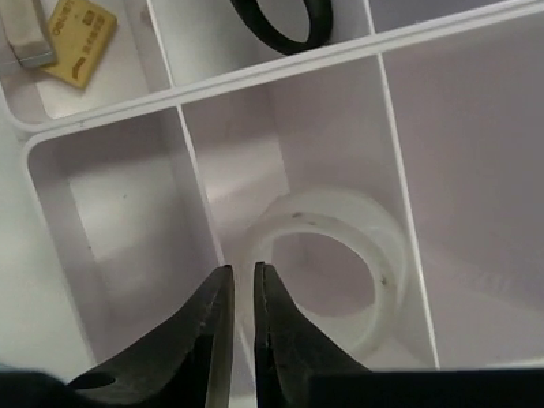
Tell me how far into the scene the spot at pixel (202, 11) sits, measured from the camera. Measure in cm. I'd estimate 22.9 cm.
How far away from the viewer does the spot at pixel (292, 358) sit, in cm? I'd estimate 8.4 cm.
What's the z-distance of the spot at pixel (86, 234) from the camera, in cm? Estimated at 23.1 cm.
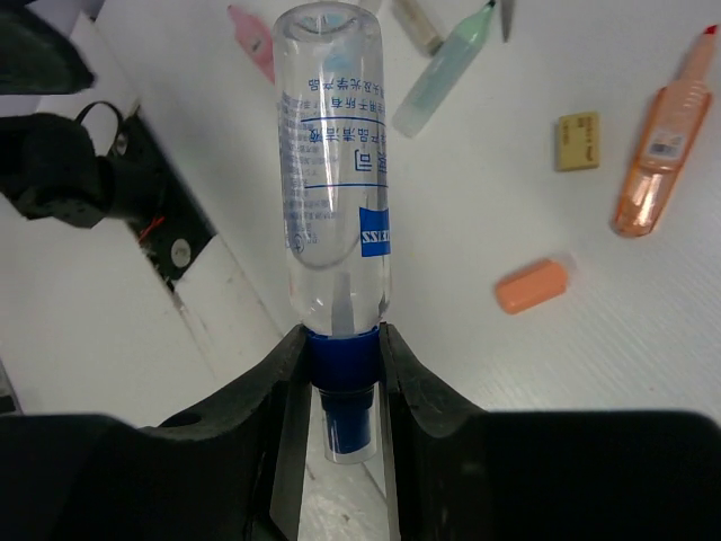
Tell me how far into the scene the spot at pixel (564, 102) sits, measured from the camera. Measure in cm. I'd estimate 27.7 cm.
How far away from the viewer does the spot at pixel (417, 64) sit, in cm? I'd estimate 32.9 cm.
What's the z-distance of the spot at pixel (451, 477) from the camera, in cm? Estimated at 4.6 cm.
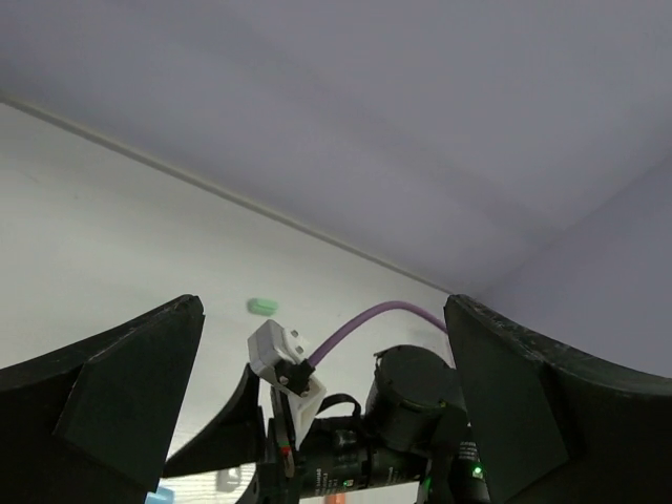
Tell me how far into the scene the spot at pixel (330, 195) sits, measured from the camera. Measure in cm. I'd estimate 85.8 cm.
How far away from the viewer does the spot at pixel (41, 95) sit, in cm? I'd estimate 64.7 cm.
What's the z-distance of the spot at pixel (253, 343) from the camera, in cm? Estimated at 28.5 cm.
